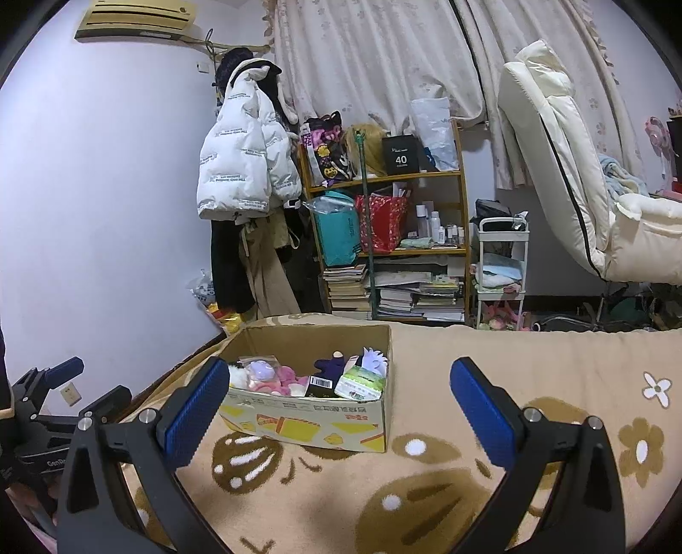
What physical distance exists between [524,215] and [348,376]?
0.84m

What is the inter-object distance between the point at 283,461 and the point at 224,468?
0.294ft

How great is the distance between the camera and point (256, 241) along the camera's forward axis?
3.805ft

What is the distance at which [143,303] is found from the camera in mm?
981

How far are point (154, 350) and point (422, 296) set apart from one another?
1320mm

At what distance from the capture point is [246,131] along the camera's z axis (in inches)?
33.88

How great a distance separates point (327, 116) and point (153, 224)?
961 mm

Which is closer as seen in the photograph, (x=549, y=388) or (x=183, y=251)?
(x=549, y=388)

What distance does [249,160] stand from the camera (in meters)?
0.87

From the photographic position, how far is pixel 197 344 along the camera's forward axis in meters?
1.26

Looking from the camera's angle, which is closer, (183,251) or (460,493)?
(460,493)

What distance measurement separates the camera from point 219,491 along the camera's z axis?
239 mm

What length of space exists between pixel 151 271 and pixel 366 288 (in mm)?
1041

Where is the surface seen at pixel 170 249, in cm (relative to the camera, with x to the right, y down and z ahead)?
(-83.6, -16.5, 109.7)

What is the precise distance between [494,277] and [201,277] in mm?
1334

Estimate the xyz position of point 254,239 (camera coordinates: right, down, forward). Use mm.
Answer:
(-390, -200, 1151)

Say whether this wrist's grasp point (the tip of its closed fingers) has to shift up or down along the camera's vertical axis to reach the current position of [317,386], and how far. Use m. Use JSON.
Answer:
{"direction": "down", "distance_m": 0.100}

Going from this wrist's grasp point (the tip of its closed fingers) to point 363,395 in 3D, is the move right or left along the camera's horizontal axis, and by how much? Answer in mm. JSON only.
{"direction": "right", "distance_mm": 25}

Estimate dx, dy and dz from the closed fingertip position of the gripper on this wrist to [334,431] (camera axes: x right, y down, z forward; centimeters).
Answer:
(-0.8, 13.7, 14.5)

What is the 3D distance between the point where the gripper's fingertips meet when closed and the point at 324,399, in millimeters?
149

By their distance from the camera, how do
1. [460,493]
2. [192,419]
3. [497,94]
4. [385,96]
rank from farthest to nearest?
[385,96], [497,94], [460,493], [192,419]

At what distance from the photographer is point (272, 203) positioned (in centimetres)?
106.3

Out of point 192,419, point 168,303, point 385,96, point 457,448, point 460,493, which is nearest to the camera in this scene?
point 192,419

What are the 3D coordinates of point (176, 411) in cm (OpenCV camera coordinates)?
(-5.3, 4.1, 6.5)

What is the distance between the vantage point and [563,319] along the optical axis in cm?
95.1

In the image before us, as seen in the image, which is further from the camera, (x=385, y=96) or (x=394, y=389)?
(x=385, y=96)

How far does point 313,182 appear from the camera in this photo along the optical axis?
1124 millimetres
